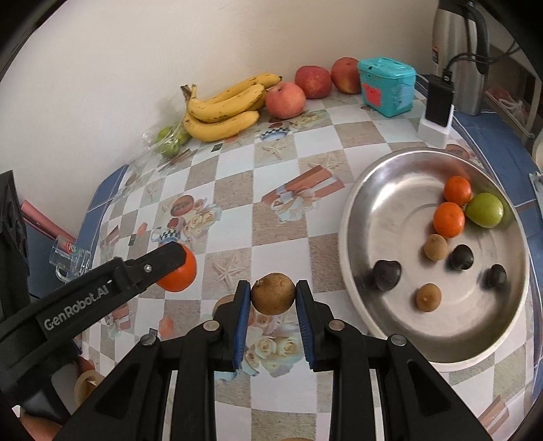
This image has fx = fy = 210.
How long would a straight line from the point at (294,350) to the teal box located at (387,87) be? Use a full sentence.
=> The straight-line distance between the point at (294,350) and the teal box located at (387,87) is 358 mm.
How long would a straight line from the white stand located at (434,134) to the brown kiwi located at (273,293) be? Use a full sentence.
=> The straight-line distance between the white stand located at (434,134) and the brown kiwi located at (273,293) is 299 mm.
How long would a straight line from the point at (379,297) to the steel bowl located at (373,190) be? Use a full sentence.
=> The straight-line distance between the point at (379,297) and the steel bowl located at (373,190) is 110 mm.
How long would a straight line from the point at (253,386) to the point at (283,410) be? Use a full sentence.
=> The straight-line distance between the point at (253,386) and the point at (283,410) is 40 mm.
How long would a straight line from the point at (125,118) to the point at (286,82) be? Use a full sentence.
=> The straight-line distance between the point at (125,118) and the point at (286,82) is 472 mm.
